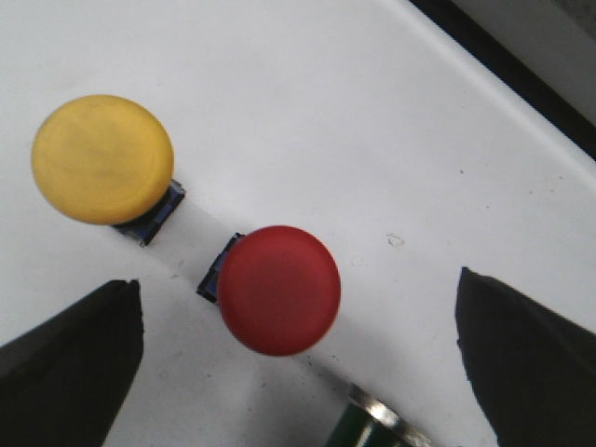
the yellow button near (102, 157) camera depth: 13.1 cm
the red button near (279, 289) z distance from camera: 13.8 cm
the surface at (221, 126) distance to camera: 21.9 cm
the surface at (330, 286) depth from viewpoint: 14.2 cm
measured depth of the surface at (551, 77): 25.6 cm
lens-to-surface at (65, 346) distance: 7.3 cm
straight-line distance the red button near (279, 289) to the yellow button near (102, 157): 6.4 cm
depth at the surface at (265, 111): 22.6 cm
